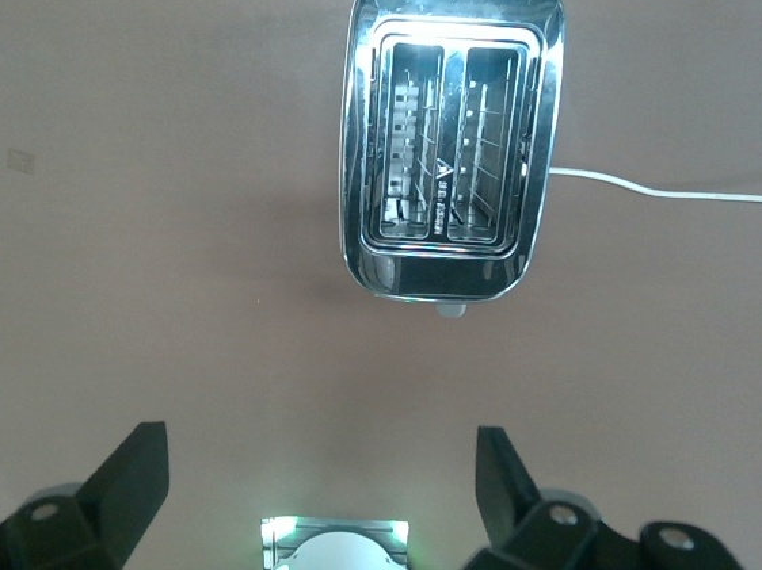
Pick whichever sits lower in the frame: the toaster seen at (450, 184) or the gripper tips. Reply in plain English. The gripper tips are lower in the frame.
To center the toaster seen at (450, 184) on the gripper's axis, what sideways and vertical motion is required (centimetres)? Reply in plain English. The sideways and vertical offset from the gripper's axis to the toaster seen at (450, 184) is 8.0 centimetres to the right and 7.9 centimetres up.
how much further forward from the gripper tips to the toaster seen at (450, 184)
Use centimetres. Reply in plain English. Depth-wise, along the approach, the toaster seen at (450, 184) lies in front of the fingers by 23.8 centimetres.
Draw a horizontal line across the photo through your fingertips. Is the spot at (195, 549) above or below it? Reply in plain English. In the photo, the spot at (195, 549) is below the fingertips.
